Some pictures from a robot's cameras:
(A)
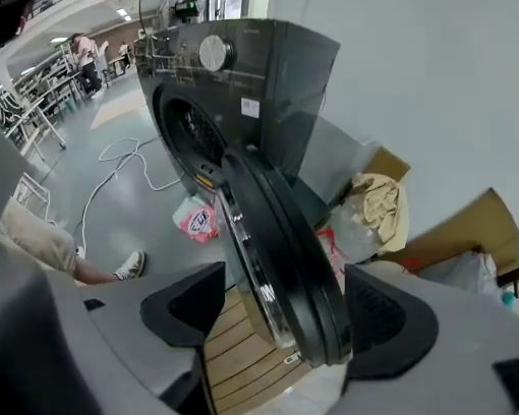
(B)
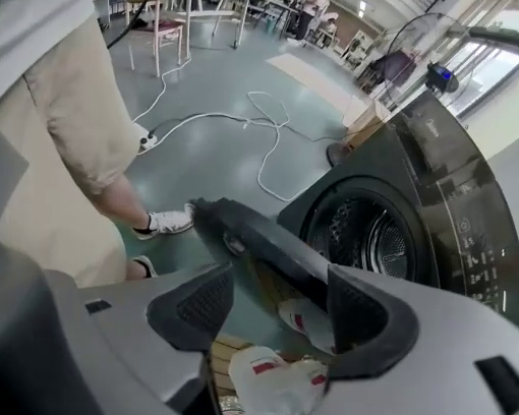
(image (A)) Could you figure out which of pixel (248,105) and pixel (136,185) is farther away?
pixel (136,185)
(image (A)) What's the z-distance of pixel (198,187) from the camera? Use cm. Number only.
81.9
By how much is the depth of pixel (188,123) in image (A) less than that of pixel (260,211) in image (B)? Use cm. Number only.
23.6
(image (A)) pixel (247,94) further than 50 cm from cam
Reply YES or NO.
NO
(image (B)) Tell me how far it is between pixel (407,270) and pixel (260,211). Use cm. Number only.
73.4
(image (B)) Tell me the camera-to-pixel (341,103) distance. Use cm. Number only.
178.4
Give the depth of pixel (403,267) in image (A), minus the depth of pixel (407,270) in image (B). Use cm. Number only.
32.4
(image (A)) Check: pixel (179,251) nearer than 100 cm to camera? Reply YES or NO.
YES
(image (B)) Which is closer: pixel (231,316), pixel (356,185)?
pixel (356,185)
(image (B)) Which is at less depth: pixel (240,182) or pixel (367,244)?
pixel (367,244)
